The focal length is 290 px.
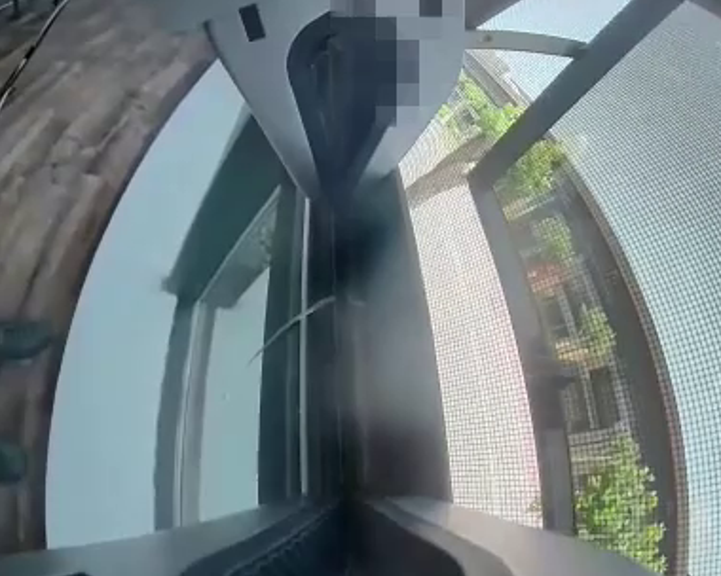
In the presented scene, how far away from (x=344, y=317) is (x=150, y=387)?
896 millimetres

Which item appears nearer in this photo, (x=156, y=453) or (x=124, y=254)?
(x=156, y=453)

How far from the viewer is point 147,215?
3.089 ft

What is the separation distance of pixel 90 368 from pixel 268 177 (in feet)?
2.439

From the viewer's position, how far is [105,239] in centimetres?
80.3

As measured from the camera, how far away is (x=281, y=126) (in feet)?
0.374

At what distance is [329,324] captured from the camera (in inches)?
5.20

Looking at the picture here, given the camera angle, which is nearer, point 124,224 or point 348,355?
point 348,355

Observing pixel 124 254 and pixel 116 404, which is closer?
pixel 116 404

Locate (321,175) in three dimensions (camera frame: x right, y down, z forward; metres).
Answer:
(-0.018, -0.055, 0.137)

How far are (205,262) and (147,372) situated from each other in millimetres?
387

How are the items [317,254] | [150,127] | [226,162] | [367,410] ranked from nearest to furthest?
1. [367,410]
2. [317,254]
3. [226,162]
4. [150,127]

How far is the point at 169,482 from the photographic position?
1.990ft

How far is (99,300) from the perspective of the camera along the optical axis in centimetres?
71.6

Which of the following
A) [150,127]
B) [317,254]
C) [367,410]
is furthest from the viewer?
[150,127]

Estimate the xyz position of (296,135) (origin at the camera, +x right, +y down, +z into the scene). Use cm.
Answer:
(-2.6, -6.6, 11.8)

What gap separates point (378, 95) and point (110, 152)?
4.904 feet

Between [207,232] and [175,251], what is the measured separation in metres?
0.398

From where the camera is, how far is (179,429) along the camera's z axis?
70.1 cm

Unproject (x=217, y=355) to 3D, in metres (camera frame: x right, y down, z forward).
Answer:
(-0.443, 0.195, 0.805)

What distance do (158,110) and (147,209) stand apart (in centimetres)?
75.3

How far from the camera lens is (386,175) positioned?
0.495 feet

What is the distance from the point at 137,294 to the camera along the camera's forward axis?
0.804 meters
